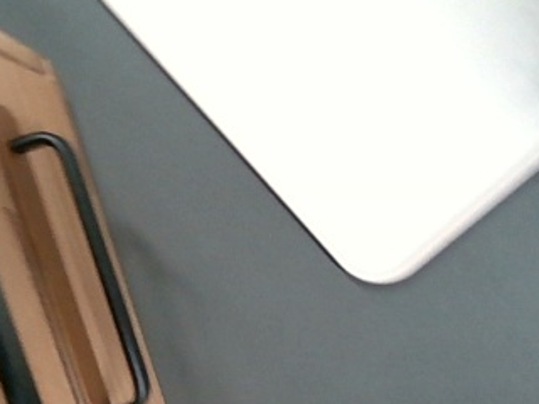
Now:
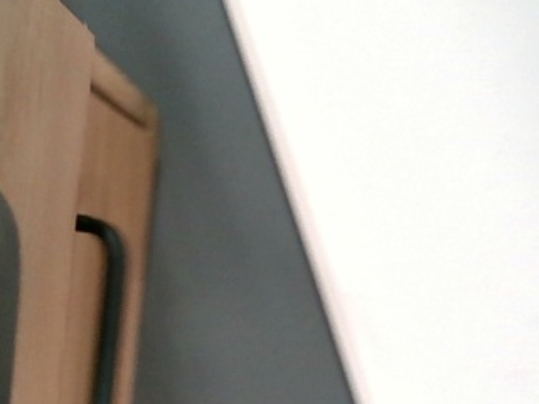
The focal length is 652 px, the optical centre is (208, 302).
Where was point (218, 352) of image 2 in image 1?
[175, 219]
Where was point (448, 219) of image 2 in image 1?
[299, 42]
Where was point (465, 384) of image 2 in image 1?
[361, 158]
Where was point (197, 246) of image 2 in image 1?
[125, 147]
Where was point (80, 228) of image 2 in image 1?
[33, 146]
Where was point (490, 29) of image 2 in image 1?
out of view
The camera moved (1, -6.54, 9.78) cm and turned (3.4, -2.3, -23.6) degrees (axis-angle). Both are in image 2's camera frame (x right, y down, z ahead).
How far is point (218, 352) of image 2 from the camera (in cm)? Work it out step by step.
In image 1: (175, 219)
Lens distortion: small
Corrected for the turn = (175, 219) rotated by (-3.4, 2.3, 23.6) degrees = (229, 256)
Shift in y = 256 - 352 = -96 px
Pixels from centre = 256 - 302 = -46 px
Depth = (focal length * move down - pixels from centre * move ahead) / shift = (652 * (-6.54) - (-46) * 9.78) / (-96) = (-4264.08 - (-449.88)) / (-96) = -3814.2 / (-96) = 39.7 cm
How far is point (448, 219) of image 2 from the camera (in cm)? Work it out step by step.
In image 1: (299, 42)
Lens distortion: small
Corrected for the turn = (299, 42) rotated by (-3.4, 2.3, 23.6) degrees = (411, 145)
Shift in y = 145 - 219 = -74 px
Pixels from centre = 145 - 302 = -157 px
Depth = (focal length * move down - pixels from centre * move ahead) / shift = (652 * (-6.54) - (-157) * 9.78) / (-74) = (-4264.08 - (-1535.46)) / (-74) = -2728.62 / (-74) = 36.9 cm
